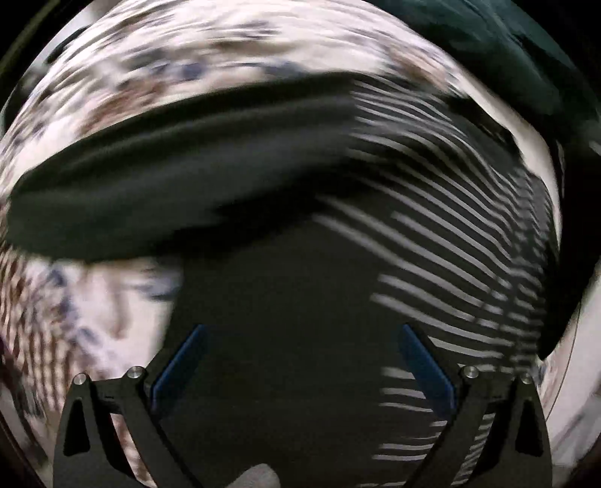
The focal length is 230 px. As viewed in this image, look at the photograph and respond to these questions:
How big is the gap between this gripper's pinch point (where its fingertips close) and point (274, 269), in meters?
0.045

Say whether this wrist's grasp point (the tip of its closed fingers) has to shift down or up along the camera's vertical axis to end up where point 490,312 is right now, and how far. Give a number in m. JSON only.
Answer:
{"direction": "down", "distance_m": 0.029}

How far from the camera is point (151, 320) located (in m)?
0.151

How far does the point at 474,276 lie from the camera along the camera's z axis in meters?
0.180

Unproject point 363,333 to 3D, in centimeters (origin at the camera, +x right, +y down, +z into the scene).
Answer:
(4.5, 6.1, 16.0)

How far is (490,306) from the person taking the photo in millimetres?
177

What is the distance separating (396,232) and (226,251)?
134 mm

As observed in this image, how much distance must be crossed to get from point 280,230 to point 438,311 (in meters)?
0.149

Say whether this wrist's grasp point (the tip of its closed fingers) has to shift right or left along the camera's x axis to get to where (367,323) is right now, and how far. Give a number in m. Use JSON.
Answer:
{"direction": "right", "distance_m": 0.048}

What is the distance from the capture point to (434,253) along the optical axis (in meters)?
0.178

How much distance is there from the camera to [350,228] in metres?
0.175

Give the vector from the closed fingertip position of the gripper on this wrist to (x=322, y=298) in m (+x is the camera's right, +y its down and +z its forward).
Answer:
(0.014, 0.000, 0.034)

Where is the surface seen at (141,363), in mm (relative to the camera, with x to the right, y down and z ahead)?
(-142, 99, 147)

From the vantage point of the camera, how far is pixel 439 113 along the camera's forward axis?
210 millimetres

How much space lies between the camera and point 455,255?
0.592ft

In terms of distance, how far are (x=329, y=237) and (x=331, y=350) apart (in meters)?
0.083

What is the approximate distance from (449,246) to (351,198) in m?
0.103

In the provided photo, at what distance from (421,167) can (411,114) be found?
7.4cm

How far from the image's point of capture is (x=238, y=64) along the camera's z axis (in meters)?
0.192

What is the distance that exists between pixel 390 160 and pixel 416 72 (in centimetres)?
19.4

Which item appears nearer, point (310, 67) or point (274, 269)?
point (274, 269)

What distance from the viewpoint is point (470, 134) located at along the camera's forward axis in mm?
209

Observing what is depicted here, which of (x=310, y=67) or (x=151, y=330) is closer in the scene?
(x=151, y=330)

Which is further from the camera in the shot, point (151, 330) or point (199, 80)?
point (199, 80)

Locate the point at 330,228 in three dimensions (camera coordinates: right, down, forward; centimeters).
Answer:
(2.0, -1.7, 17.4)
